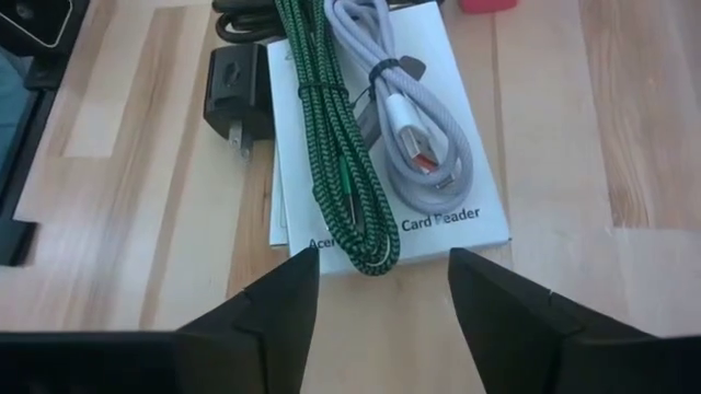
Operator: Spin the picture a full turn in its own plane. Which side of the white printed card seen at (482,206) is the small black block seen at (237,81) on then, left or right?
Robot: Left
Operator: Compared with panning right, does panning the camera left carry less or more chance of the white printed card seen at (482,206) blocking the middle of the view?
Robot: Less
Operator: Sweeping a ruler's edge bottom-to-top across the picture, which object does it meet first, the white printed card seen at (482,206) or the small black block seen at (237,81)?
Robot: The white printed card
